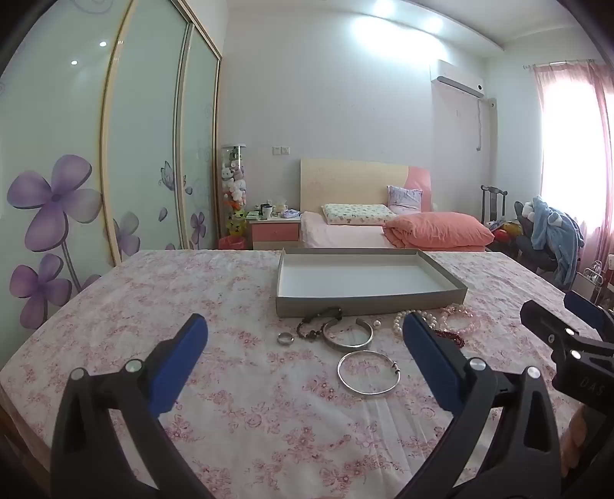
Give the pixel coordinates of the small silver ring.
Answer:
(286,338)

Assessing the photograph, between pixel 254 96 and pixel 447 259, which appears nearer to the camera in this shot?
pixel 447 259

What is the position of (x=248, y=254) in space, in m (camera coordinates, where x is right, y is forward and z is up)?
(-0.142, 0.574, -0.009)

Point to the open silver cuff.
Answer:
(348, 333)

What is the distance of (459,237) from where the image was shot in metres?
1.268

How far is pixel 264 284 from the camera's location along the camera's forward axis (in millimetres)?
428

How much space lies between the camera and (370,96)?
209.1 centimetres

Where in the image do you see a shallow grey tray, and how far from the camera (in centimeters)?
[456,295], 33.8 centimeters

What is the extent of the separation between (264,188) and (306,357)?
2281 mm

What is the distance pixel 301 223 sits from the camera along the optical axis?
7.035 feet

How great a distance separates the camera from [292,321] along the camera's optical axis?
1.075ft

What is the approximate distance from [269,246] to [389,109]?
197.0 cm

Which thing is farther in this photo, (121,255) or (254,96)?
(254,96)

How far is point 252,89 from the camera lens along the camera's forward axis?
1996 mm

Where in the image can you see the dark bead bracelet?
[320, 323]

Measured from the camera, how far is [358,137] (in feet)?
7.387

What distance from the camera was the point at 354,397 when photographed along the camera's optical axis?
201 millimetres

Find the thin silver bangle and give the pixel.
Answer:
(369, 372)

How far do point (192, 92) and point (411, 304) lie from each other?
6.730ft

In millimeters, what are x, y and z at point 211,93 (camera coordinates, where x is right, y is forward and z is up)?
(-936, 1818, 1559)

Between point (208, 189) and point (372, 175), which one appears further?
point (372, 175)

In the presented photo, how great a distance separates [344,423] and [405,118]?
2811mm

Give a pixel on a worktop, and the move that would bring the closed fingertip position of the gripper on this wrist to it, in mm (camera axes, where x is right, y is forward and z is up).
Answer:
[215,384], offset (-97, 79, -108)
